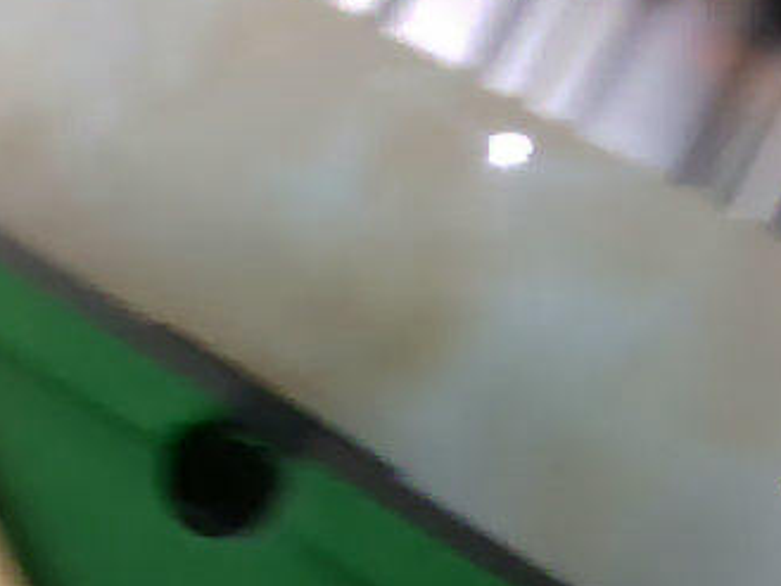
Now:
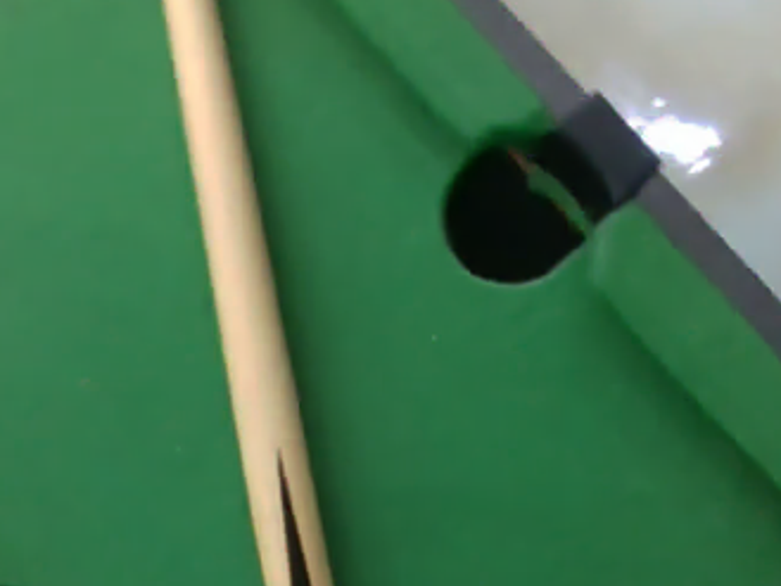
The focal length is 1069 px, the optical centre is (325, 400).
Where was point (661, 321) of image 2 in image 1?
[355, 545]
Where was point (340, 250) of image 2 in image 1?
[84, 552]
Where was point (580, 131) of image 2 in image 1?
[243, 411]
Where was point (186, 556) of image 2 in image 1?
out of view
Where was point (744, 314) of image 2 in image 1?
[416, 523]
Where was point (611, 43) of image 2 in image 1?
[283, 281]
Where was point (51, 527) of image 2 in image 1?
out of view
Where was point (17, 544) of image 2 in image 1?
out of view
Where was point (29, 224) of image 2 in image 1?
out of view
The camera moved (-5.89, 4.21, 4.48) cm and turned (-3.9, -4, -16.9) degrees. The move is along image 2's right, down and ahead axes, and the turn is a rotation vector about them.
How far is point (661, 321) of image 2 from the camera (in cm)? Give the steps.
Match in image 1: (355, 545)
Lens distortion: small
With the camera's turn undone = (355, 545) rotated by (3.9, 4, 16.9) degrees = (396, 486)
Shift in x = 396 - 661 = -265 px
Pixels from centre = 396 - 325 = 71 px
Depth = (focal length * move right - pixels from centre * move ahead) / shift = (1069 * (-5.89) - 71 * 4.48) / (-265) = (-6296.41 - 318.08) / (-265) = -6614.49 / (-265) = 25.0 cm
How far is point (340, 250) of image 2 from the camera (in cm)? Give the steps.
Match in image 1: (84, 552)
Lens distortion: small
With the camera's turn undone = (84, 552) rotated by (3.9, 4, 16.9) degrees = (139, 414)
Shift in x = 139 - 340 = -201 px
Pixels from centre = 139 - 325 = -186 px
Depth = (focal length * move right - pixels from centre * move ahead) / shift = (1069 * (-5.89) - (-186) * 4.48) / (-201) = (-6296.41 - (-833.28)) / (-201) = -5463.13 / (-201) = 27.2 cm
